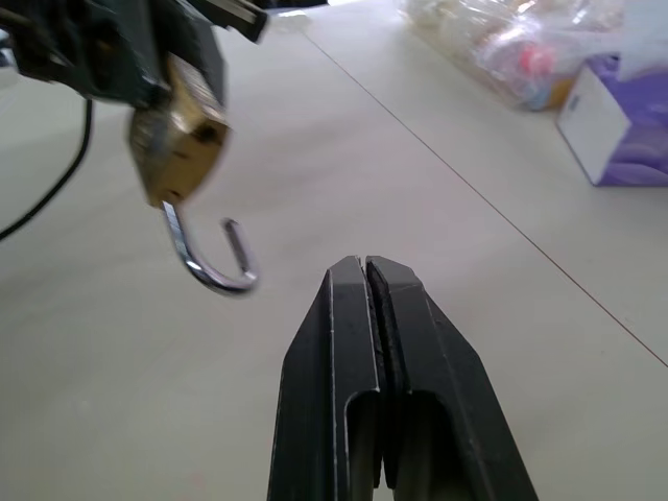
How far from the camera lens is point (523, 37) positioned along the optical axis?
38.7 cm

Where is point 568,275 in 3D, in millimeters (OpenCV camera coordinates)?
(155, 15, 264)

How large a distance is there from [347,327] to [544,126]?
387 millimetres

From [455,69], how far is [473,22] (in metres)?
0.048

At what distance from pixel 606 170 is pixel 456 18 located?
0.243 meters

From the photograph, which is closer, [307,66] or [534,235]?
[534,235]

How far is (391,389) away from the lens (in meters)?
0.061

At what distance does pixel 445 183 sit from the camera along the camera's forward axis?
328mm

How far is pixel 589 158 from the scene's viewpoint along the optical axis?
328 mm

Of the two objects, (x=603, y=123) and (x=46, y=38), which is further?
(x=603, y=123)

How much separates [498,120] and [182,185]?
0.363m

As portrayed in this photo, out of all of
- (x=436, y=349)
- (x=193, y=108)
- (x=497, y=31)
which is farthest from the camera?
(x=497, y=31)

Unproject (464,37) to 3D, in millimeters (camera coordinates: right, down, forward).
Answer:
(144, -226, 431)

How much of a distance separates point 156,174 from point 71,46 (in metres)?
0.045

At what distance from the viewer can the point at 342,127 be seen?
1.239ft

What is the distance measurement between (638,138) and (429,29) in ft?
0.917

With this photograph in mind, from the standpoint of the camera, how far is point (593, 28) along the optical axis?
38.4cm

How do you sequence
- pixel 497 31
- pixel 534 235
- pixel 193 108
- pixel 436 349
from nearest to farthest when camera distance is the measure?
pixel 436 349 < pixel 193 108 < pixel 534 235 < pixel 497 31

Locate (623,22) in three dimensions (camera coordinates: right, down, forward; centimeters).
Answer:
(21.7, -16.8, 29.9)

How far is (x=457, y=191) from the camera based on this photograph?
32.1cm

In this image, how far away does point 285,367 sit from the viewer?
64 millimetres

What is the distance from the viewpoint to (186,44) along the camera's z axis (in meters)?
0.105

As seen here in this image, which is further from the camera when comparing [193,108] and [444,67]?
[444,67]
